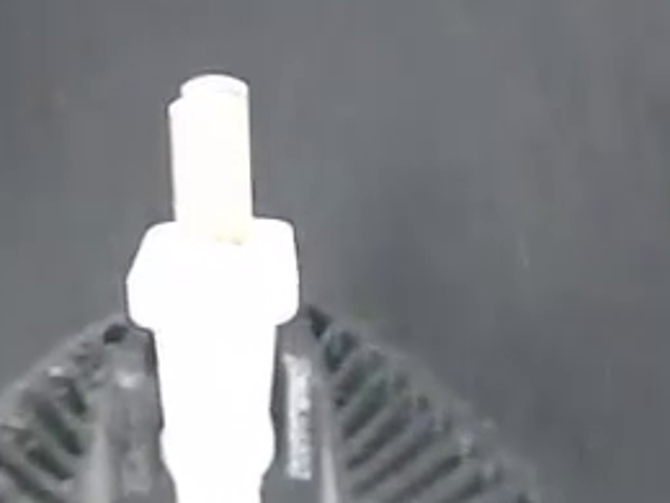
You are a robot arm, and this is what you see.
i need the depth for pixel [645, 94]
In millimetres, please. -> 189 millimetres
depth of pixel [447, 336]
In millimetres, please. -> 192 millimetres
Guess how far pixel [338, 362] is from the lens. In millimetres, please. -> 118 millimetres
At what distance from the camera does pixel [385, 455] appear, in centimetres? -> 10.4 centimetres
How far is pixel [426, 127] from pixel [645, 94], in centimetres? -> 3.7 centimetres
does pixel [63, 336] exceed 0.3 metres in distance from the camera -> No
